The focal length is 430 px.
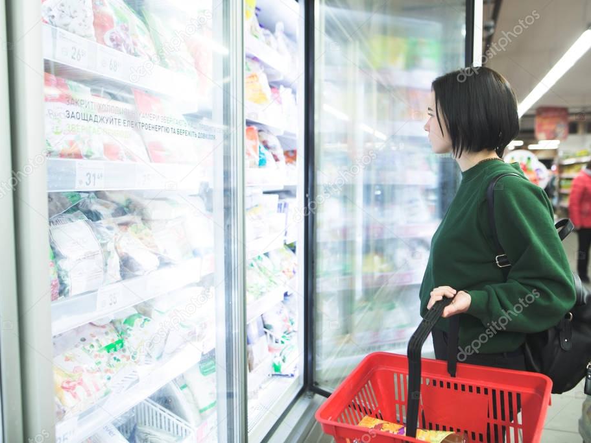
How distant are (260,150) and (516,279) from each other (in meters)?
1.58

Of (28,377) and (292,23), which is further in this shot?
(292,23)

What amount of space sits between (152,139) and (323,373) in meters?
1.79

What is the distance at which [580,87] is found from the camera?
27.3 feet

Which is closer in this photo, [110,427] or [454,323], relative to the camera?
[454,323]

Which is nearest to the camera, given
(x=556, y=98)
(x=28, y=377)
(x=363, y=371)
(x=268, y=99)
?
(x=28, y=377)

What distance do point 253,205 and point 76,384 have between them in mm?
1347

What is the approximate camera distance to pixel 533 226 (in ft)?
3.29

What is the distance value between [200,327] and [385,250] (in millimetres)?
1475

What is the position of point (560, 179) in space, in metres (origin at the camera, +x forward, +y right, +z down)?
(11.15, 6.99, -1.11)

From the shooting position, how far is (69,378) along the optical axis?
121cm

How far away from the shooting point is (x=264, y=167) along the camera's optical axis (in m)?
2.32

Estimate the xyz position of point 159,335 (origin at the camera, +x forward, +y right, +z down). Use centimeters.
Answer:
(155, -49, 41)

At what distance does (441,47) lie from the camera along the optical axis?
7.88ft

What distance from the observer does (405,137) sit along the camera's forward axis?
2585mm

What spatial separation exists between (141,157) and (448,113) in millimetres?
973

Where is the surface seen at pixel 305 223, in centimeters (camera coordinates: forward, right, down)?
(251, 6, 1)

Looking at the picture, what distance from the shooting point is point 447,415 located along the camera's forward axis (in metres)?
1.07

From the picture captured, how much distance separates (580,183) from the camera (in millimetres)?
5627

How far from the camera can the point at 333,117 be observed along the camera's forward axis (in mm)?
2545

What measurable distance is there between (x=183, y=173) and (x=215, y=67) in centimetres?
44

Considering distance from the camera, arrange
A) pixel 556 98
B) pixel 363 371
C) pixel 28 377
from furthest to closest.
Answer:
1. pixel 556 98
2. pixel 363 371
3. pixel 28 377

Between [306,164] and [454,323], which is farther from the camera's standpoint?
[306,164]
